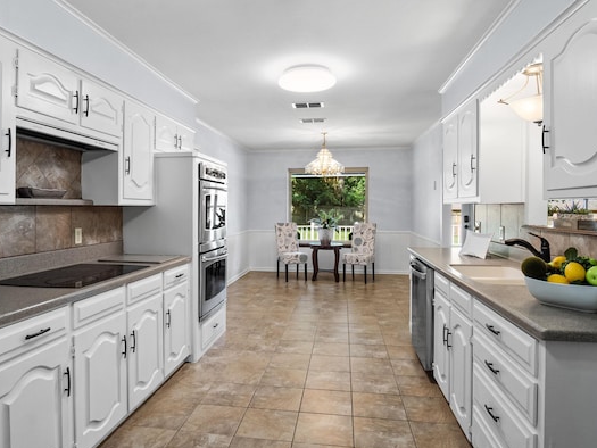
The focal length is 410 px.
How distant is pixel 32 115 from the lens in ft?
6.57

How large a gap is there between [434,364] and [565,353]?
5.61 ft

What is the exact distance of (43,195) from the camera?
228 cm

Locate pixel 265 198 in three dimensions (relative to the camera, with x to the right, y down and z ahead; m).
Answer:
(-0.67, -0.51, 8.13)

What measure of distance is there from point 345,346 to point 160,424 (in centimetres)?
191

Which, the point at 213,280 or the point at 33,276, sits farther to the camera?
the point at 213,280

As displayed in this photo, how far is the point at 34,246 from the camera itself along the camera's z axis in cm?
243

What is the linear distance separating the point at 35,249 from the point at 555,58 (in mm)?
2950

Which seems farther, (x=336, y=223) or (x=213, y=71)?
(x=336, y=223)

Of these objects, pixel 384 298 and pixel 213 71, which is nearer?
pixel 213 71

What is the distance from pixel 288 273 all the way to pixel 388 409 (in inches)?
198

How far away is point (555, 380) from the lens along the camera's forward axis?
1408mm

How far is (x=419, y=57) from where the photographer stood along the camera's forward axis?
3265mm

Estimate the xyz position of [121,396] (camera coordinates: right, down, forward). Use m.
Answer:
(-1.02, 0.99, 2.29)

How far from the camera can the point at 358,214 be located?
8.20m

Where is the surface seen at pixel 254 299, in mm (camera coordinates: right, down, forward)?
(-624, 1053, 5662)

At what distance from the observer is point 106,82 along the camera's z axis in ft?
8.84

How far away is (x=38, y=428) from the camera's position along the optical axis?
163 cm

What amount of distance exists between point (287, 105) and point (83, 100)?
261 cm

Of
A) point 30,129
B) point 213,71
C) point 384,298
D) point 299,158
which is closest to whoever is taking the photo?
point 30,129

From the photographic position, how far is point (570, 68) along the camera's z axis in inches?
68.8

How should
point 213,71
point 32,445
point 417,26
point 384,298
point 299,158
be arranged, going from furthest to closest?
point 299,158, point 384,298, point 213,71, point 417,26, point 32,445

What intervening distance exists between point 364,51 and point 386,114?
2138mm
